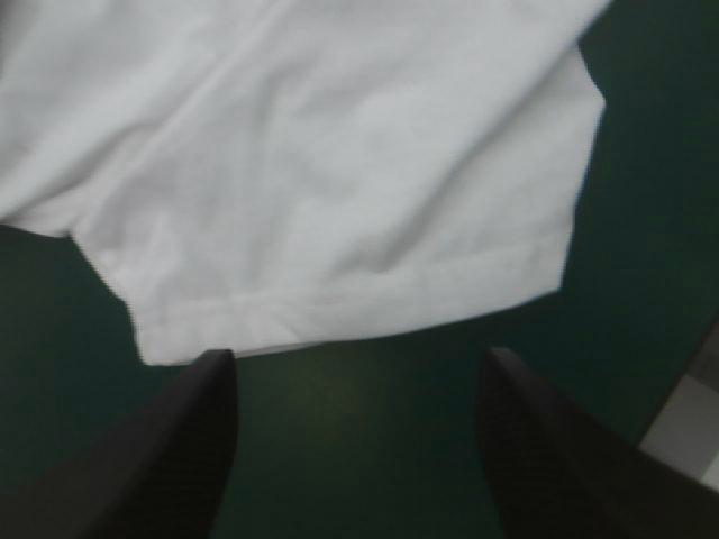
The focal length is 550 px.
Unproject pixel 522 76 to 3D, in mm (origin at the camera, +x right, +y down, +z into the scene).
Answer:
(60, -59, 198)

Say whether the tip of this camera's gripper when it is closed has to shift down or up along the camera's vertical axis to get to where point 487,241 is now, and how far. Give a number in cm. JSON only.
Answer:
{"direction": "up", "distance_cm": 3.1}

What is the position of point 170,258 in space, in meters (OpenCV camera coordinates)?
(-0.072, 0.007, 0.217)

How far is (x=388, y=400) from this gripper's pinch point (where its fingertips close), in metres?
0.112

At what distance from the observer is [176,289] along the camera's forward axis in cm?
22.0

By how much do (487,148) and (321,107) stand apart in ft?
0.205

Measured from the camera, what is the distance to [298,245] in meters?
0.214

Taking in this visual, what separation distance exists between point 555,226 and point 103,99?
0.570ft

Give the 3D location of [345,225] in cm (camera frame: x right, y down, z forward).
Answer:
(-0.4, -0.6, 21.2)

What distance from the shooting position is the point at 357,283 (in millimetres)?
216

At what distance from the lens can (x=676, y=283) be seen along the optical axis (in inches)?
8.33

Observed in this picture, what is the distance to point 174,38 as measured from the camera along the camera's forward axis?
0.201 meters

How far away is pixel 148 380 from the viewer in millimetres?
229

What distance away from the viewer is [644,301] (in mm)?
214

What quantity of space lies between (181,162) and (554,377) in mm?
167

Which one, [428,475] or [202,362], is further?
[428,475]

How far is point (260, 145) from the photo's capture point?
0.680 ft

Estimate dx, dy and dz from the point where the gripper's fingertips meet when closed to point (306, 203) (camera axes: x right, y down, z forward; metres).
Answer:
(-0.020, -0.046, 0.091)

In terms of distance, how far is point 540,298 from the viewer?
215 millimetres

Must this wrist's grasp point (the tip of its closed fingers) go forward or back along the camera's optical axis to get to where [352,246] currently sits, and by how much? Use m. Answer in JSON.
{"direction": "forward", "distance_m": 0.093}

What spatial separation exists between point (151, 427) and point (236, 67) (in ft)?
0.490

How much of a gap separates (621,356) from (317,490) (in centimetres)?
13.5

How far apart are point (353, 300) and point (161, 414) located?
0.133 meters

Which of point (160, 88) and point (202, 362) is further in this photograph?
point (160, 88)

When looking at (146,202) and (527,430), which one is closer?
(527,430)
